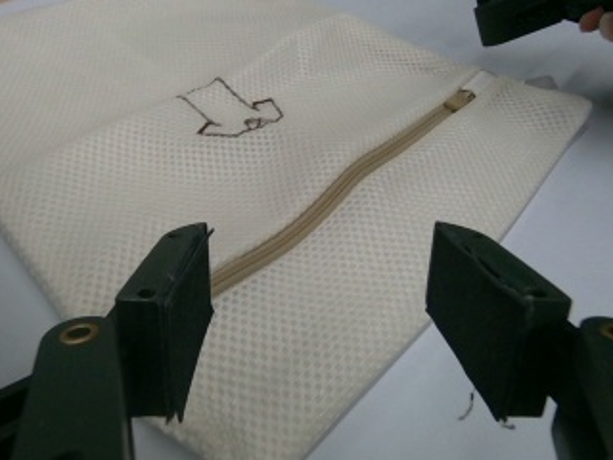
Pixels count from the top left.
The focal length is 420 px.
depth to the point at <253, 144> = 23.4cm
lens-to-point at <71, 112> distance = 24.2cm
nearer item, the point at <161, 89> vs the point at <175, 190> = The point at <175, 190>
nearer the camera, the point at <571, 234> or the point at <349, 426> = The point at <349, 426>
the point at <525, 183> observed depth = 23.7cm
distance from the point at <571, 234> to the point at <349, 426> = 15.4cm
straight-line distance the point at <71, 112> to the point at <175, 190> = 9.9cm
